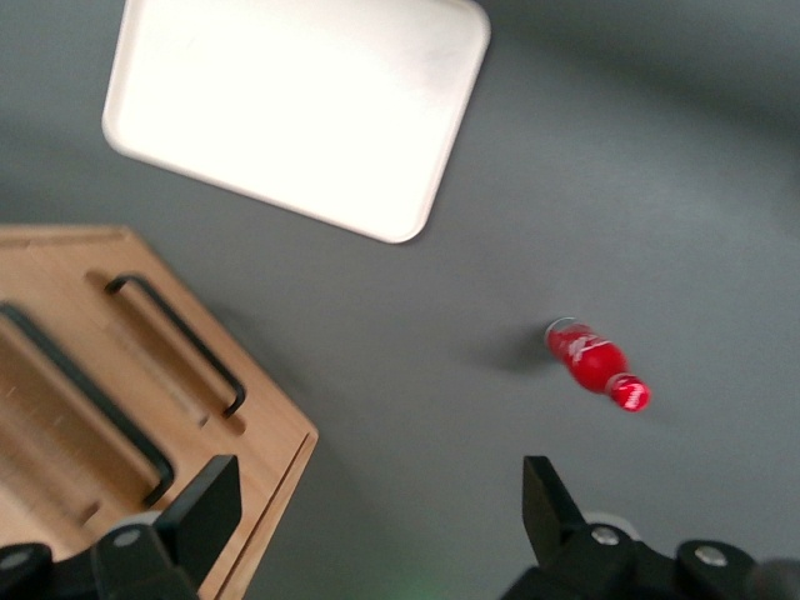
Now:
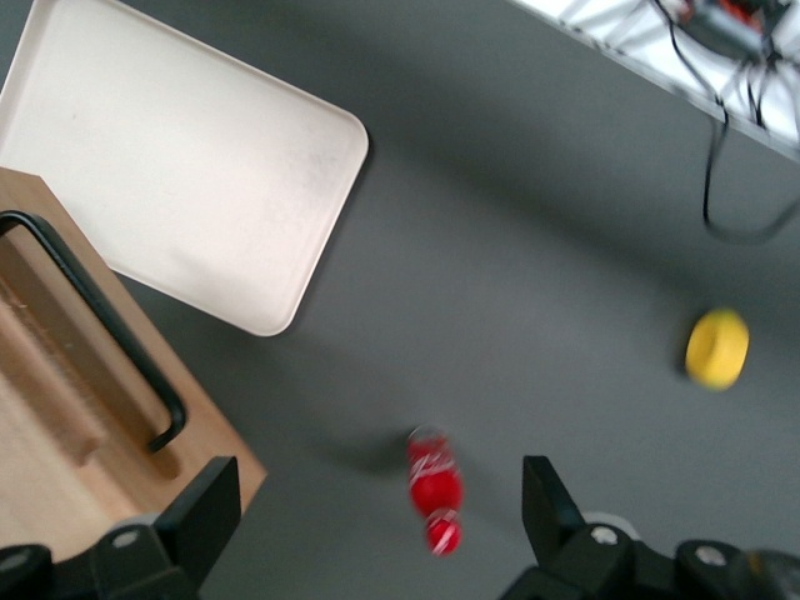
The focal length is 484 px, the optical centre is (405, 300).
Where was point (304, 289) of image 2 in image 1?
[432, 191]
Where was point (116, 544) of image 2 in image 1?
on the gripper
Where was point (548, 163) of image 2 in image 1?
[675, 28]
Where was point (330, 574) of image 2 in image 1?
[477, 473]
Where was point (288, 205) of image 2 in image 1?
[409, 107]
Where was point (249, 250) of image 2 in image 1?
[375, 158]
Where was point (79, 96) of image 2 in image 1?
[195, 21]
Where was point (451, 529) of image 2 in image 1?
[638, 387]
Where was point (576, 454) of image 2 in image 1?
[718, 333]
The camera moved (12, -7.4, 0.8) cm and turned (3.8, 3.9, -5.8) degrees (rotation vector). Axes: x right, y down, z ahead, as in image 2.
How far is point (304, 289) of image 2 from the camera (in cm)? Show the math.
Same point in image 1: (432, 191)
Lens distortion: small
Corrected for the turn = (432, 191) rotated by (-3.8, -3.9, 5.8) degrees = (408, 226)
Parallax in x = 408 - 304 = 104 px
Pixels from centre = 408 - 405 = 3 px
Depth = (focal length * move right - pixels from centre * move ahead) / parallax = (484 * 12 - 3 * 0.8) / 104 = (5808 - 2.4) / 104 = 5805.6 / 104 = 55.8 cm
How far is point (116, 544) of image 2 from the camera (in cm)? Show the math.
Same point in image 1: it moves with the camera, so can't triangulate
Estimated depth: about 9.4 cm
